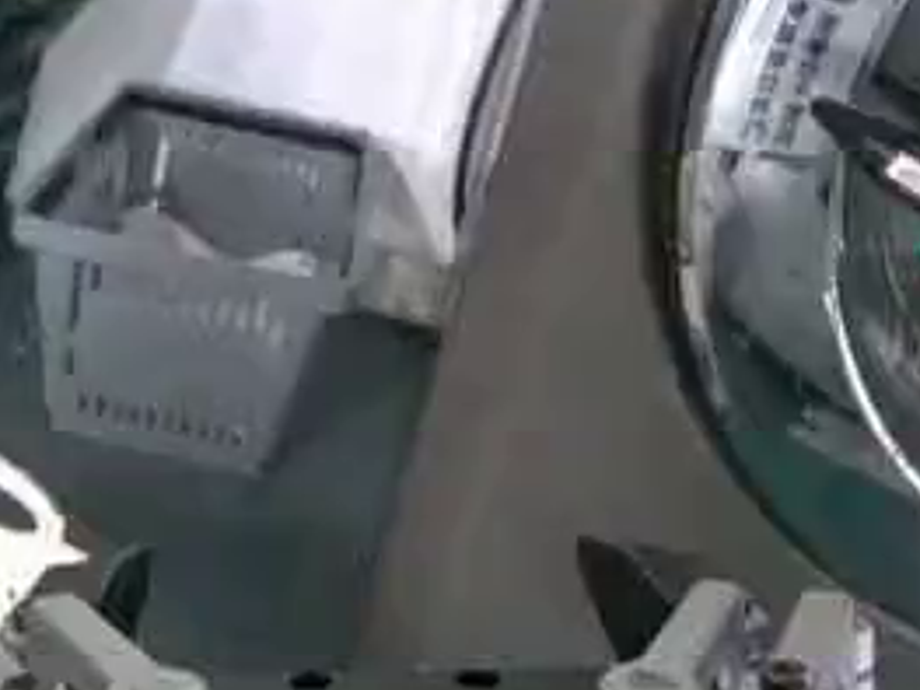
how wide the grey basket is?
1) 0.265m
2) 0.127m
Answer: 1
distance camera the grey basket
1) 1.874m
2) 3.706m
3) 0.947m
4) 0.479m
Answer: 3
